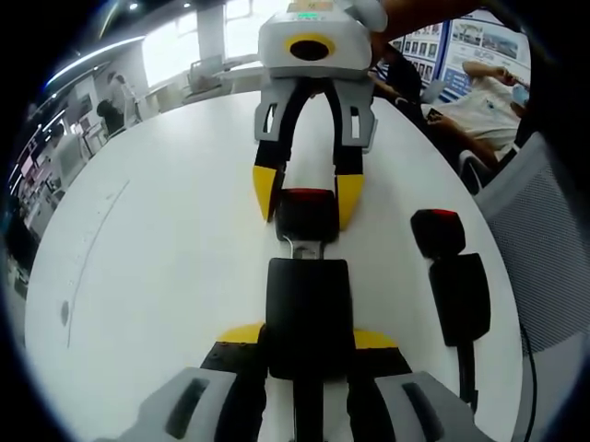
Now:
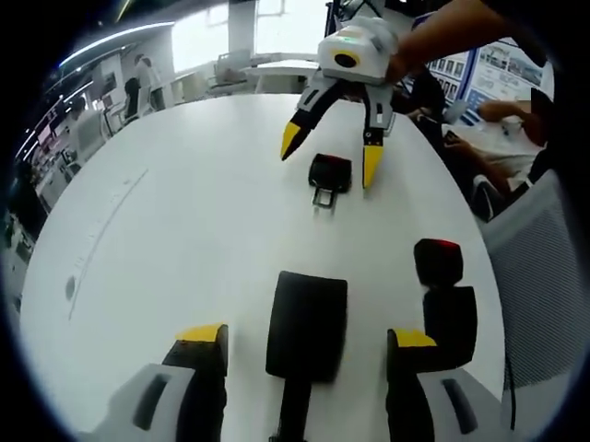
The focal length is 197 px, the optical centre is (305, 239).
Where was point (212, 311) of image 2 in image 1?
[204, 315]
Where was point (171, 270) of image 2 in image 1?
[157, 277]
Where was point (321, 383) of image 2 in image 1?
[333, 380]
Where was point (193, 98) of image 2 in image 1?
[168, 108]
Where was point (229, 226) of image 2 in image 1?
[213, 224]
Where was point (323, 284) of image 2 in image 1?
[319, 267]
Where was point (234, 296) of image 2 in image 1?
[225, 295]
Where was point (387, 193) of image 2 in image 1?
[374, 171]
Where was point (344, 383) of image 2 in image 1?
hidden
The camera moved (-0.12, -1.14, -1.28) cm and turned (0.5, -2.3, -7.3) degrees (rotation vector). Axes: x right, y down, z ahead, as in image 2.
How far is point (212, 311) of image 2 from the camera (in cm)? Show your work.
Same point in image 1: (204, 315)
Lens distortion: too large to triangulate
Estimated depth ≈ 14.4 cm
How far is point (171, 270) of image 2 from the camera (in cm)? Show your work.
Same point in image 1: (157, 277)
Lens distortion: too large to triangulate
Estimated depth ≈ 16.1 cm
